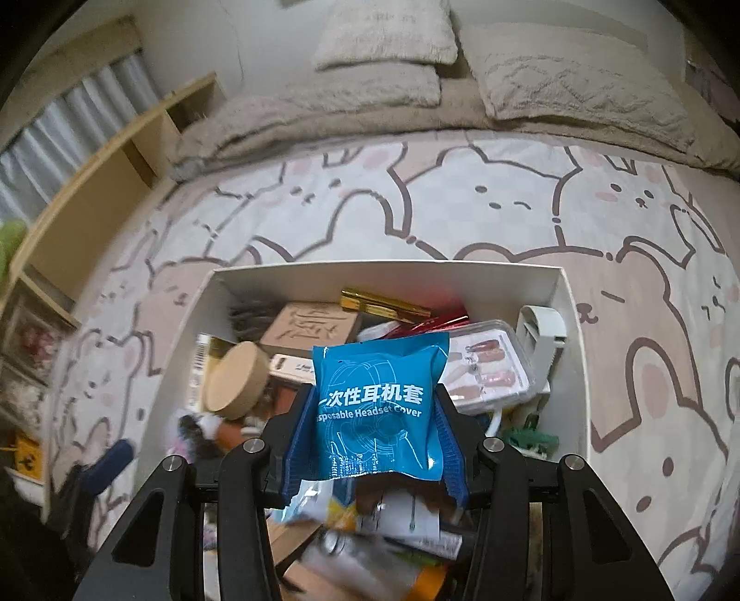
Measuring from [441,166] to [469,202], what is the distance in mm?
109

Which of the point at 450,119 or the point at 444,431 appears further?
the point at 450,119

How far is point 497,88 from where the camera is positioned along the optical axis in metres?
0.44

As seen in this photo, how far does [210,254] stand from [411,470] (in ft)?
1.74

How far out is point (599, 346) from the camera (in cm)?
22.7

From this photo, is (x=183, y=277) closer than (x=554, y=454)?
No

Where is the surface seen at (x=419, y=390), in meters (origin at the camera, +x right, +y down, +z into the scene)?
(0.017, 0.026, 0.100)

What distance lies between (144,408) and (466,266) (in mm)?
467

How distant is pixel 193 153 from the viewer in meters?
0.64

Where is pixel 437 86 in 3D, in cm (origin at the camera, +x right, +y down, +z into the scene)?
(15.2, -54.5, 49.5)

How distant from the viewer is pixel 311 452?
9.5 cm

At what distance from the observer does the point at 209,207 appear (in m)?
0.56

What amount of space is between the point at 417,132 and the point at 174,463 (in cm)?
68.1

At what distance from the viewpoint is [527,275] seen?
0.571 ft

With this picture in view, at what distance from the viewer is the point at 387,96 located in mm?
506

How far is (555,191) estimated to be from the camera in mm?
351

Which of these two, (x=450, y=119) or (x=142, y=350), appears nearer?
(x=142, y=350)

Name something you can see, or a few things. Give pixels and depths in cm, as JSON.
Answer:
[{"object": "white rectangular cardboard box", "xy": [571, 351], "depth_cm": 14.4}]
